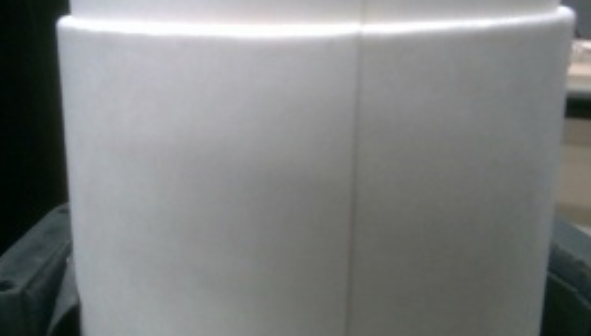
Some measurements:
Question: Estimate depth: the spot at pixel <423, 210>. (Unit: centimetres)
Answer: The depth is 5.0 cm.

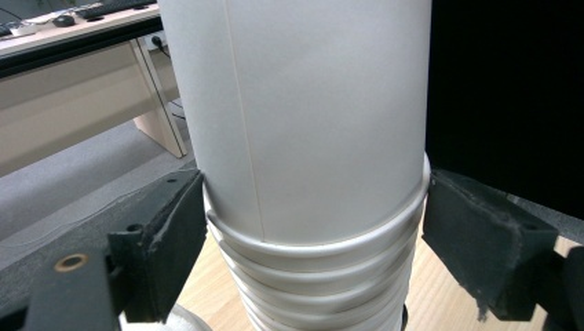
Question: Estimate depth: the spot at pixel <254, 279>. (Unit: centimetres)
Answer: The depth is 9.0 cm.

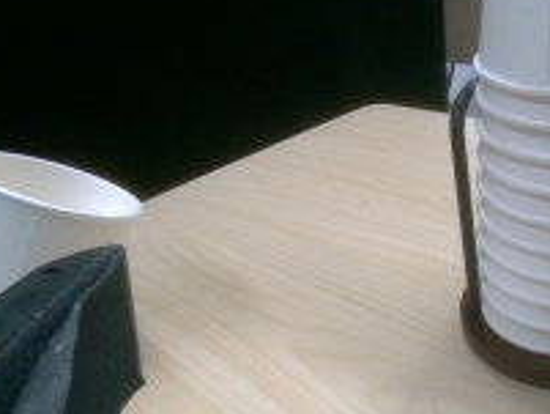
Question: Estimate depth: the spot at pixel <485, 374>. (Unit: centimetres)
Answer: The depth is 27.5 cm.

